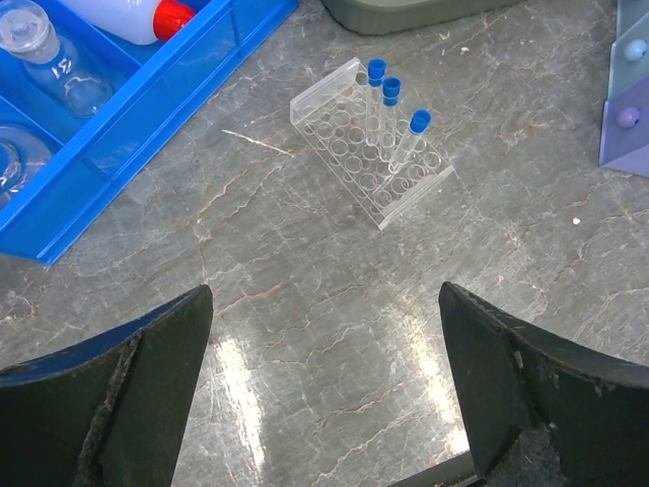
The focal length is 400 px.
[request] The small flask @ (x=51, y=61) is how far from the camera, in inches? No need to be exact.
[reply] 11
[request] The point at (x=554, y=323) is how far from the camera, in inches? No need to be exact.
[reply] 14
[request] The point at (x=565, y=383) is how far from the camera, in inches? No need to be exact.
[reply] 3
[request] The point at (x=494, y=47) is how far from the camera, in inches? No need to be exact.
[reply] 16
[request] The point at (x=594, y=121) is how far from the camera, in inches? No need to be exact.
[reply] 16
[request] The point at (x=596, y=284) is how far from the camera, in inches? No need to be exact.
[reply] 14
